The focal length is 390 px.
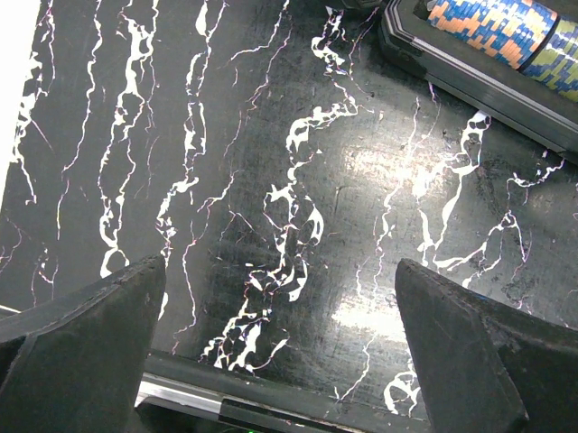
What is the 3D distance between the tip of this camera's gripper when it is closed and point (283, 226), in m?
0.17

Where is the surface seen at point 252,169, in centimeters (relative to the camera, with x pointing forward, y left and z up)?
(32.2, 3.0, 3.9)

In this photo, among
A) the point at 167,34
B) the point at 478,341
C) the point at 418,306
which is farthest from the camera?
the point at 167,34

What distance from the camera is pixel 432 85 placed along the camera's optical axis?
30.8cm

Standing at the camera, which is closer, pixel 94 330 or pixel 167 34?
pixel 94 330

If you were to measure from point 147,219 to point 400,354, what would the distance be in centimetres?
23.7

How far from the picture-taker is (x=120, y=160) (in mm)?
333

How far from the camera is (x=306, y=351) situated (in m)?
0.32

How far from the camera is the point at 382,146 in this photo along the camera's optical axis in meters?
0.31

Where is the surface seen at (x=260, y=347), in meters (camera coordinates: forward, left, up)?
(0.323, 0.024, -0.109)

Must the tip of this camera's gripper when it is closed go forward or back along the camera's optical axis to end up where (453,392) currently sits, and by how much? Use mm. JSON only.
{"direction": "back", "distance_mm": 51}

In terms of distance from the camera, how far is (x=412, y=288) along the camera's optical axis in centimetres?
13.1

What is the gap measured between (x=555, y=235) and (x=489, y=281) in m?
0.06

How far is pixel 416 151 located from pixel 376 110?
46 millimetres

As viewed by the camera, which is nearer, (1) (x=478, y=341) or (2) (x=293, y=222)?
(1) (x=478, y=341)

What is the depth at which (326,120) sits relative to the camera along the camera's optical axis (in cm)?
31.6

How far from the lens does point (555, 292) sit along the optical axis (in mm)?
301

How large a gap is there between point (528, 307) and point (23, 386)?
1.096ft

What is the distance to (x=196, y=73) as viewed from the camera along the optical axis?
32.6 cm

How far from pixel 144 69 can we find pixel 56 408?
1.018ft

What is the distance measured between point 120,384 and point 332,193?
23.3 cm

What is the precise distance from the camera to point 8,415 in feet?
0.21

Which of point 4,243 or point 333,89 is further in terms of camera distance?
point 4,243

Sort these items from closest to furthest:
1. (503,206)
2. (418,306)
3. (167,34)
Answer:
(418,306), (503,206), (167,34)

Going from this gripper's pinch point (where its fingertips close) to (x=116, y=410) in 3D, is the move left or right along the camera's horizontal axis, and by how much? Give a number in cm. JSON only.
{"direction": "left", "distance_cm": 4.4}

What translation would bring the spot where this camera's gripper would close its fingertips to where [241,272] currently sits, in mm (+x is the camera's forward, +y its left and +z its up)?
(175, 35, -28)

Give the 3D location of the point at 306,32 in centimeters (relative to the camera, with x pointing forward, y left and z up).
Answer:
(31.7, -1.4, 14.9)
